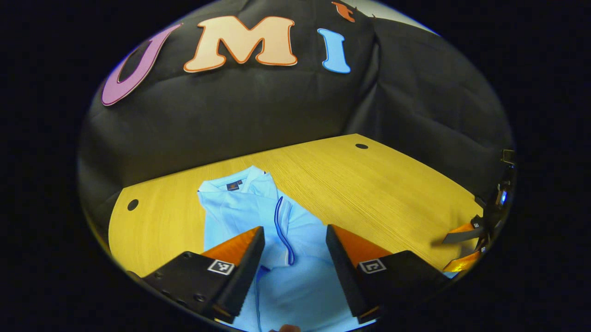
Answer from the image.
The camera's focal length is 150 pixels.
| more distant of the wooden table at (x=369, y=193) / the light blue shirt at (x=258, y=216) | the wooden table |
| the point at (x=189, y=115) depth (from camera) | 301 millimeters |
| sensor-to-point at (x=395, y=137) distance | 681 millimeters |
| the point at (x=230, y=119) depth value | 368 millimeters |
